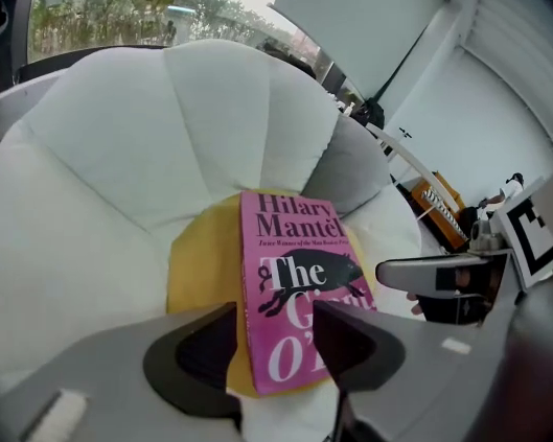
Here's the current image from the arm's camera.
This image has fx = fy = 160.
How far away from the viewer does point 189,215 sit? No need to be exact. 25 cm.
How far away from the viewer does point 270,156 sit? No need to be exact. 35 cm.
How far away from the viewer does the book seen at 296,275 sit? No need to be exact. 17 cm.
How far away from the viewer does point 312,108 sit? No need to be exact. 35 cm.
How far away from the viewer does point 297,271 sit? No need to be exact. 17 cm.
